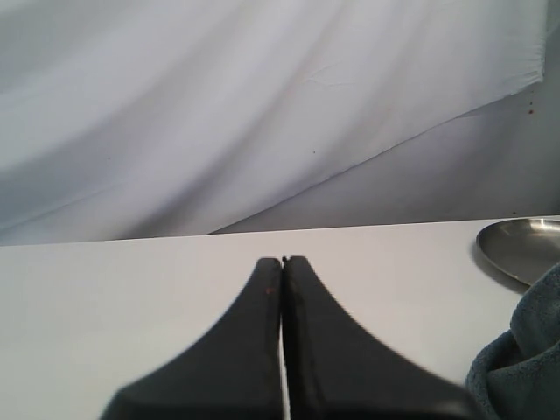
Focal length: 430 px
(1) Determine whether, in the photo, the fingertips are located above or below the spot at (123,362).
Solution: above
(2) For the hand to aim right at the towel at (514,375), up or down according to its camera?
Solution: down
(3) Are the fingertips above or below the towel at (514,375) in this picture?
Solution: above
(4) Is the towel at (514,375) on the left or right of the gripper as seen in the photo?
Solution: right
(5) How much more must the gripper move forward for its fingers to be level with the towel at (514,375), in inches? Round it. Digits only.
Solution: 3
